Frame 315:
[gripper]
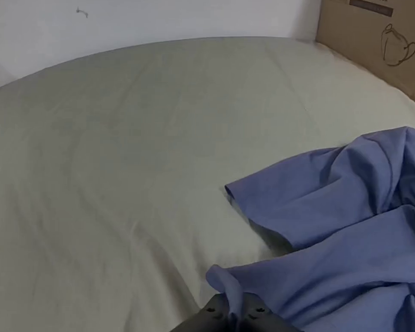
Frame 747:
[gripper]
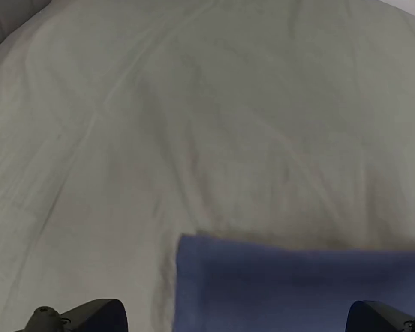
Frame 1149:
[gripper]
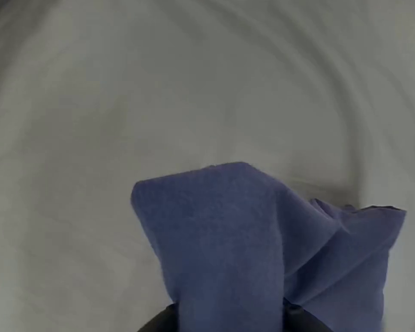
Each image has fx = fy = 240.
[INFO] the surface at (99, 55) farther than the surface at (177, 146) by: 0.045m
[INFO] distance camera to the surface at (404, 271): 0.181m
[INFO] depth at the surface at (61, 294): 0.172m
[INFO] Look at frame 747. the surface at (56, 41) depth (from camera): 0.377m
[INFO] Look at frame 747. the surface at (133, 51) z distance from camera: 0.313m
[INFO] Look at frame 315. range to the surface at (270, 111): 0.380m
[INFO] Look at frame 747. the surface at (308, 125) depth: 0.225m
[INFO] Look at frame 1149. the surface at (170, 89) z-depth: 0.250m
